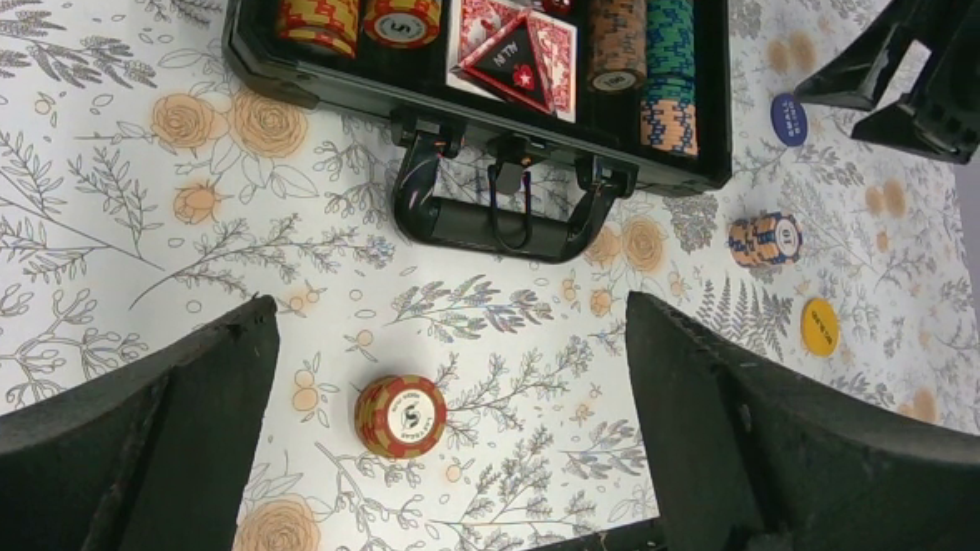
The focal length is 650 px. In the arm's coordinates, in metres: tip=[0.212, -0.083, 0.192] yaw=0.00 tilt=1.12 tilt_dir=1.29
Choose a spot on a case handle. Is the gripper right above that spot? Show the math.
Case handle: at (431, 220)
Going straight down, the gripper lands at: (253, 331)
Offset right in the image ≈ 0.084 m
Offset up in the image ≈ 0.059 m
Image right, in the arm's axes = (cos(yaw), sin(yaw)) = (cos(0.00), sin(0.00)) = (1.000, 0.000)
Image up, in the arm's axes = (-sin(yaw), cos(yaw)) = (0.000, 1.000)
Move = offset right × image right + offset up × image up = 0.084 × (1.000, 0.000) + 0.059 × (0.000, 1.000) = (0.084, 0.059) m
Target = tip + move = (0.212, -0.083) + (0.084, 0.059) = (0.296, -0.024) m
Length of the move = √(0.084² + 0.059²) = 0.103 m
Lined up (within 0.02 m)? 0.103 ≥ 0.02, so no
